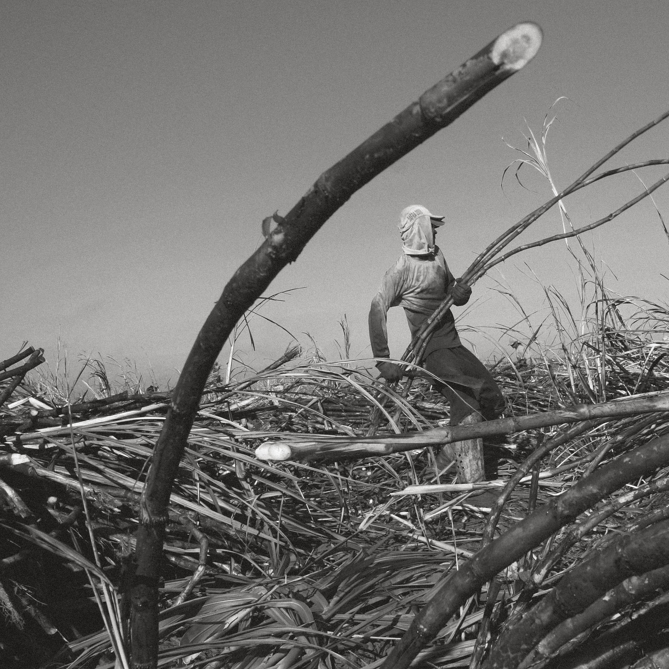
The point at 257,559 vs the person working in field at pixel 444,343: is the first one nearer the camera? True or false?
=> true
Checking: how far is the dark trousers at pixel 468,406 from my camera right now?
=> 4.28 metres
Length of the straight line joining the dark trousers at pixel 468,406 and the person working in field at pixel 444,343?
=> 0.63 metres
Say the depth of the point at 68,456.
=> 2.90 metres
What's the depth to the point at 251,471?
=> 3.10 metres
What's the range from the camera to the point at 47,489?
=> 2.75 metres
